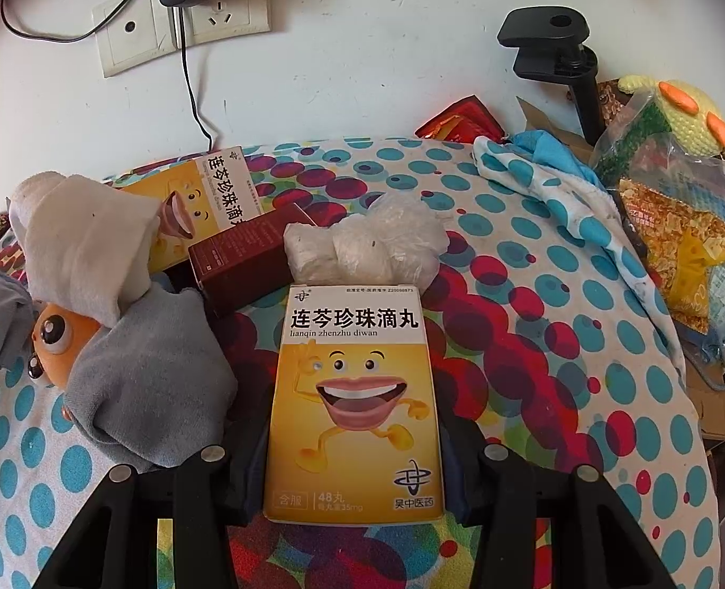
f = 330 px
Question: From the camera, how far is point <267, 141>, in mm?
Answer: About 284 mm

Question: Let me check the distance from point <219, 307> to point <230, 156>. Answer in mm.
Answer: About 85 mm

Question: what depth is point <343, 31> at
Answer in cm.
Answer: About 21.3 cm

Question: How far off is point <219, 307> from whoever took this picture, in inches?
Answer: About 5.7 in

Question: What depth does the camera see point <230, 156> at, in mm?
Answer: About 160 mm

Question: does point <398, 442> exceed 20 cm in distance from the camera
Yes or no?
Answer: No

